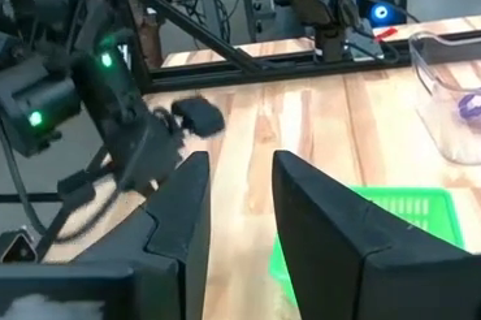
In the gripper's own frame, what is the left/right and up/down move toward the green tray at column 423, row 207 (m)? 0.191 meters to the right, 0.177 meters down
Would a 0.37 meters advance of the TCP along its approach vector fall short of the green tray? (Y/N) N
